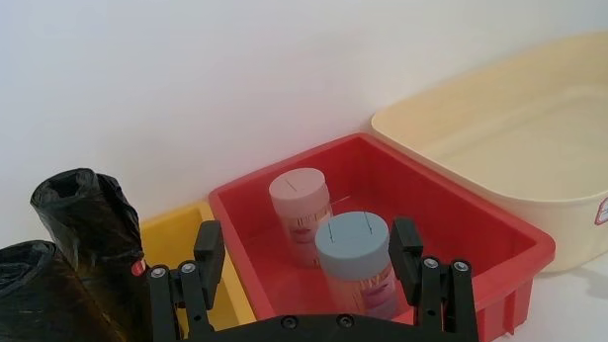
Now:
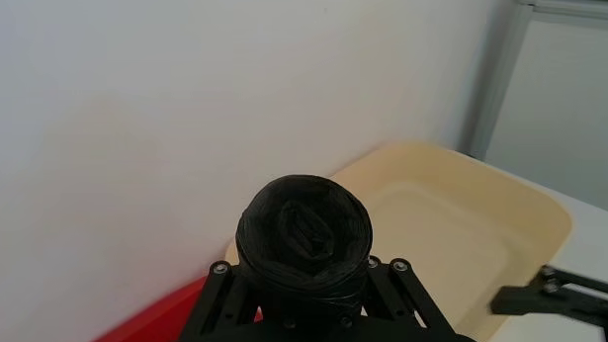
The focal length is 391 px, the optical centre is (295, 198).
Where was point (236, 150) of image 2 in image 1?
[379, 14]
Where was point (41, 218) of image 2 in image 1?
[225, 41]
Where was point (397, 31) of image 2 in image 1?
out of view
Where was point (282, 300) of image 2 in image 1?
on the gripper
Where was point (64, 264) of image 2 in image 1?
[239, 89]
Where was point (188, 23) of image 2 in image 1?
out of view
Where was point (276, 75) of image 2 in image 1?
out of view
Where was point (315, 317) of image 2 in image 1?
on the gripper
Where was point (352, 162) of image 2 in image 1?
[506, 58]
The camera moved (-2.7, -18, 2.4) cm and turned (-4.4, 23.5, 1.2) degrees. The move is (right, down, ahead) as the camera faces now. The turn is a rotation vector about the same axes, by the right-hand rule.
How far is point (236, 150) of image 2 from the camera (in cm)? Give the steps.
Same point in image 1: (379, 14)
Lens distortion: small
Corrected for the turn = (379, 14) rotated by (4.4, -23.5, -1.2) degrees = (212, -24)
Disparity in y = -24 - 150 = -174 px
Pixels from centre = -24 - 198 = -222 px
Depth = (focal length * move down - pixels from centre * move ahead) / disparity = (391 * (-18) - (-222) * 2.4) / (-174) = (-7038 - (-532.8)) / (-174) = -6505.2 / (-174) = 37.4 cm
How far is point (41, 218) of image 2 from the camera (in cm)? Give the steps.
Same point in image 1: (225, 41)
Lens distortion: small
Corrected for the turn = (225, 41) rotated by (4.4, -23.5, -1.2) degrees = (23, -26)
Disparity in y = -26 - 218 = -244 px
Pixels from centre = -26 - 198 = -224 px
Depth = (focal length * move down - pixels from centre * move ahead) / disparity = (391 * (-18) - (-224) * 2.4) / (-244) = (-7038 - (-537.6)) / (-244) = -6500.4 / (-244) = 26.6 cm
